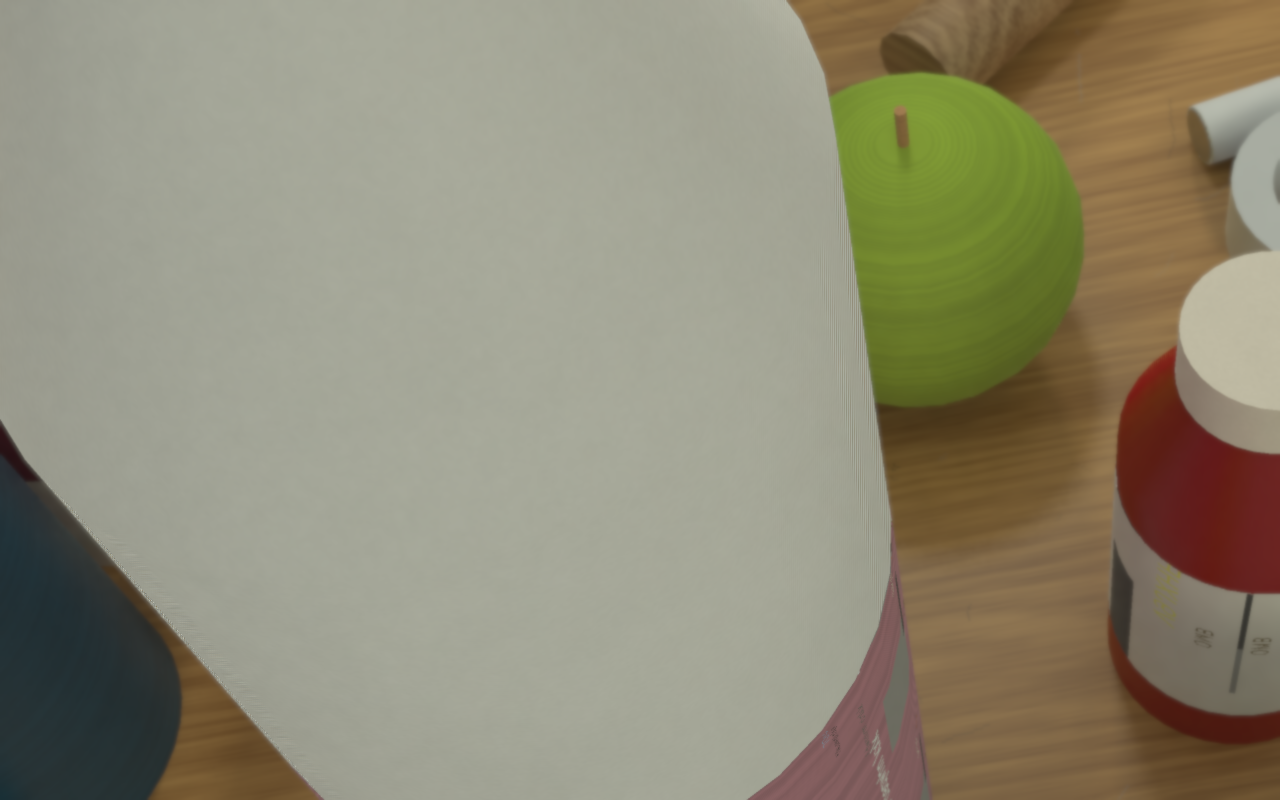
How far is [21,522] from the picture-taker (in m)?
0.367

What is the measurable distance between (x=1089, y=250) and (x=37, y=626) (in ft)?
0.809

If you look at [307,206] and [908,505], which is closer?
[307,206]

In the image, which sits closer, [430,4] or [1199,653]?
[430,4]

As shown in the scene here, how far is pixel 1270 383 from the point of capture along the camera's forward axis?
0.301 meters

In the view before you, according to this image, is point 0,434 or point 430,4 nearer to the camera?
point 430,4

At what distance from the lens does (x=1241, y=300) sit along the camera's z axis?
1.018ft

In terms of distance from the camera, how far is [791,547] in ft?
0.665

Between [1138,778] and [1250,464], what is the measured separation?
0.098 m

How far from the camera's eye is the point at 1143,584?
1.158 feet

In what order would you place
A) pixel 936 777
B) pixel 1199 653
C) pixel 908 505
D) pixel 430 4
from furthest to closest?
pixel 908 505, pixel 936 777, pixel 1199 653, pixel 430 4

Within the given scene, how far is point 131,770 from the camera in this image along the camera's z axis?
0.414 metres

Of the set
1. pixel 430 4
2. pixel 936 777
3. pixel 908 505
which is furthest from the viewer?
pixel 908 505

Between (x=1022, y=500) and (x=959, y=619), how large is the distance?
0.031 meters

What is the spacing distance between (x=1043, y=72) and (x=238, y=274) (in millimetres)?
361

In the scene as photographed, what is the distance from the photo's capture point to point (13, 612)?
1.192 ft

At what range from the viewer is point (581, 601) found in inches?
7.17

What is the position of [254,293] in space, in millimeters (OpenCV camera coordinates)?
(-31, -9, 158)

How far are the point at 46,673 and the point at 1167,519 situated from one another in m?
0.211

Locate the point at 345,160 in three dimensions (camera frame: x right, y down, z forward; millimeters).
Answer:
(-23, -19, 152)

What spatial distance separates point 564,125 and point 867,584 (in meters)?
0.093

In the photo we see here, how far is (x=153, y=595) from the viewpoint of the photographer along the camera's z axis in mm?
194

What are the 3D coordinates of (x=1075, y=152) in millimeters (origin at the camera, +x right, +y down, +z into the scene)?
(105, -59, 471)
